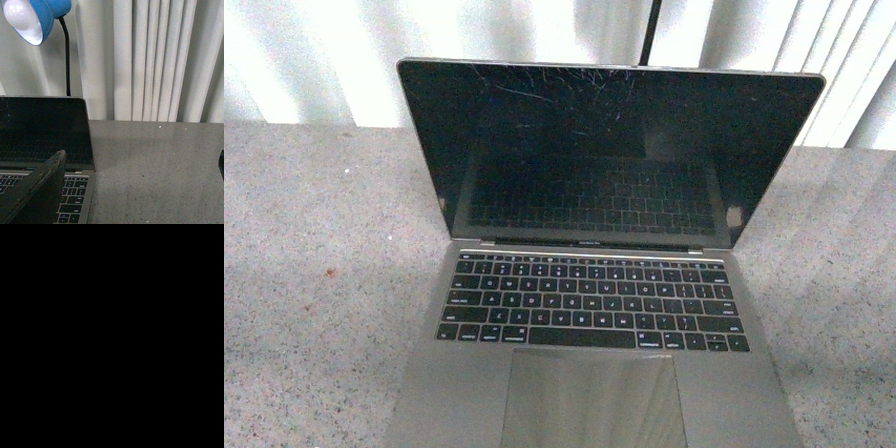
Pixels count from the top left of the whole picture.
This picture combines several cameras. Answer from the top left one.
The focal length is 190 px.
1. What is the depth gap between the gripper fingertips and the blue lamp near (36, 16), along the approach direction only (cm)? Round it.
Close to 32 cm.
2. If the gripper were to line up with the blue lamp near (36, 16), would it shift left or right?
That's left.
